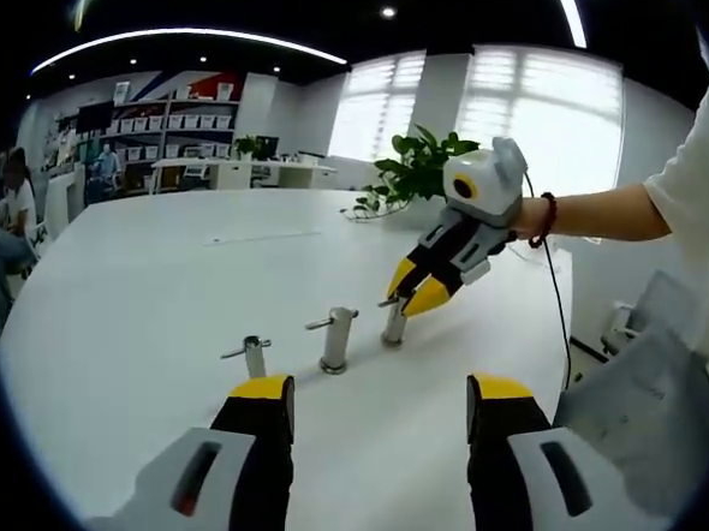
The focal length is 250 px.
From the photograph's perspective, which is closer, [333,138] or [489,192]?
[489,192]

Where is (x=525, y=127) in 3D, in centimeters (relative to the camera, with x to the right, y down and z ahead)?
(164.8, -137.3, 180.6)

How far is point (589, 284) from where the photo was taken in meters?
1.482

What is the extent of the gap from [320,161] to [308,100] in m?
1.925

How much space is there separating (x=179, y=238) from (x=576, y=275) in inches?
100.80

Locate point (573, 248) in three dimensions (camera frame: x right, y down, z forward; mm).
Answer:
(1891, -156, 1595)

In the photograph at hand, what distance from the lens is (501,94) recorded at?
190.8 cm

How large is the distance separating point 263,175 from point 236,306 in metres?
4.386

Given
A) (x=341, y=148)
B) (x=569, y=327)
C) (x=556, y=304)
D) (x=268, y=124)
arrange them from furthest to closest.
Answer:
(x=268, y=124) → (x=341, y=148) → (x=556, y=304) → (x=569, y=327)

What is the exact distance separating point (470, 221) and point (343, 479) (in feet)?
0.874

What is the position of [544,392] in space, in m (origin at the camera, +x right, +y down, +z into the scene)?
(0.227, 0.156, 0.215)

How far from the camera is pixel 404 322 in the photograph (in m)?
0.272

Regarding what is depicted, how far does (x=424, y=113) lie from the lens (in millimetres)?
2685

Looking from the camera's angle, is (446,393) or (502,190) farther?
(446,393)

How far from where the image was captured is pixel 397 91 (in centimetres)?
303.1

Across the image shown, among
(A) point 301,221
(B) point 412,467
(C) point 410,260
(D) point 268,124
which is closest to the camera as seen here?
(B) point 412,467

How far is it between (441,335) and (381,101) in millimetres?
3948

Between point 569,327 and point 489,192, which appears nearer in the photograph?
point 489,192

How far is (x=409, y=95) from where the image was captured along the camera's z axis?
2888 millimetres

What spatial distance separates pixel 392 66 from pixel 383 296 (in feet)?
13.480

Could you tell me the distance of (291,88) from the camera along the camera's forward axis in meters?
4.641

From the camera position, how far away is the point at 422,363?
0.847ft

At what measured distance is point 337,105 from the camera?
4.051 metres
